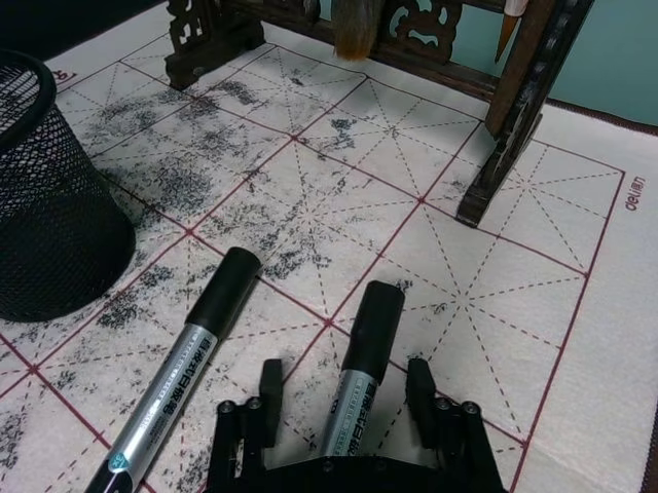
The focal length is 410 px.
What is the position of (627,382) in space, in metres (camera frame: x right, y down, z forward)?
(0.136, 0.062, 0.183)

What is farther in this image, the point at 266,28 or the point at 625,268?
the point at 266,28

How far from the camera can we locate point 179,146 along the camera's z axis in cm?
28.3

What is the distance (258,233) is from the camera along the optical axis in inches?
9.39

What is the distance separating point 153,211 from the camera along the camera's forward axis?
249 mm

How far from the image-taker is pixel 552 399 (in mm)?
179

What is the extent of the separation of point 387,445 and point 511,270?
0.115m

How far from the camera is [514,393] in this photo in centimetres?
18.1

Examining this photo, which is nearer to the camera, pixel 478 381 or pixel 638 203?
pixel 478 381

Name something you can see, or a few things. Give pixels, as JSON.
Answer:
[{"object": "water-based marker", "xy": [361, 344]}]

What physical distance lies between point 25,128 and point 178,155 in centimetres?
13.1

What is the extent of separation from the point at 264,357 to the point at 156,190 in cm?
13.7

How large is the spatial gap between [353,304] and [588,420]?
0.116 metres

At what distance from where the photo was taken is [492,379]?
185 mm

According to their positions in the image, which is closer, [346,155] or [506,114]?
[506,114]

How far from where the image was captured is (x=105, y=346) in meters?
0.197

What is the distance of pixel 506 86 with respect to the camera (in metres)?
0.211

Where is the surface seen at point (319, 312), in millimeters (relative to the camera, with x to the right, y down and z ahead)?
(-5, 33, 207)
